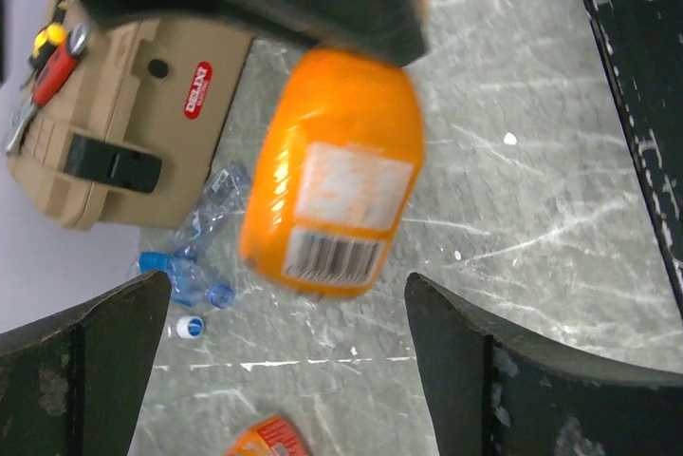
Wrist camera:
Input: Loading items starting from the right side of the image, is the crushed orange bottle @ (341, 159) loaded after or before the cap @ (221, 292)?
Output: Before.
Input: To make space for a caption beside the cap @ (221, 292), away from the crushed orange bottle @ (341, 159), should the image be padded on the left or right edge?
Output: Left.
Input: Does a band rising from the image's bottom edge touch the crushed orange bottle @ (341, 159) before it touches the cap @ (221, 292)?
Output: No.
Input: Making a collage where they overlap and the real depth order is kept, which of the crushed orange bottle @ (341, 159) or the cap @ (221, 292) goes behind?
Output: The cap.
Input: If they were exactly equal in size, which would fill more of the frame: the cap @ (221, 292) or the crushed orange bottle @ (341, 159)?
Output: The crushed orange bottle.
